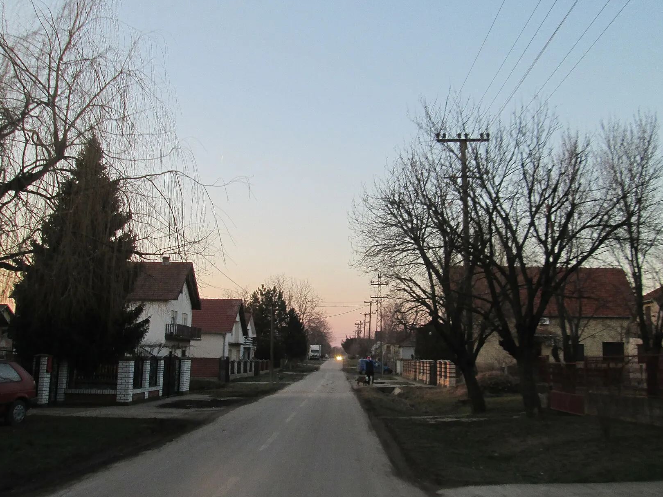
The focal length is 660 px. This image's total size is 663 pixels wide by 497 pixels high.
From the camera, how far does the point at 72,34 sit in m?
11.2

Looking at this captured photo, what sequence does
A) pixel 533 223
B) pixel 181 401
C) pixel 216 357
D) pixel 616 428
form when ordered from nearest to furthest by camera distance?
1. pixel 616 428
2. pixel 533 223
3. pixel 181 401
4. pixel 216 357

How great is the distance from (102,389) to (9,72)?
17151 millimetres

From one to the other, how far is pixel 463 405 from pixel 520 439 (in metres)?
11.6

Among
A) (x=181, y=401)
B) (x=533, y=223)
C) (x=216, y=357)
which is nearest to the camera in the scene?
(x=533, y=223)

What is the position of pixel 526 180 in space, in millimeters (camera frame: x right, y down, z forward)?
(5373, -1885, 17904)

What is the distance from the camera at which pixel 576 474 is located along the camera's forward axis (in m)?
10.4

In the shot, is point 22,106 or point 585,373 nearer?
point 22,106

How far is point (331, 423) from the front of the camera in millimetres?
19766

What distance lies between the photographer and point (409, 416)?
23180 millimetres

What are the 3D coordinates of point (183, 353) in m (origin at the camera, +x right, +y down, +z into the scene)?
(-11.51, 8.18, 52.16)

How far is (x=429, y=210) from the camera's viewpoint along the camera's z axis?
1973 cm

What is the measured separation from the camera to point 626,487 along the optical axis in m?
8.93

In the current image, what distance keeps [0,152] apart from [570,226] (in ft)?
53.7

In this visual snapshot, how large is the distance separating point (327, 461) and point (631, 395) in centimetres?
754

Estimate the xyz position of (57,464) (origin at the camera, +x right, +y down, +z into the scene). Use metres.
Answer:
(-4.51, 3.56, 11.11)

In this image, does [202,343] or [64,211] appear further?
[202,343]

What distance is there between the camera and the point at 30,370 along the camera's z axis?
77.5 ft

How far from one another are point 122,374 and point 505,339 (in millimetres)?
14599

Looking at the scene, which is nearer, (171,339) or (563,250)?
(563,250)

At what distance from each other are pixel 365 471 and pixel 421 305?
12089 millimetres

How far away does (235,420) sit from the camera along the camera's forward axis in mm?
20067

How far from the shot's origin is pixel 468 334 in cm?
2465
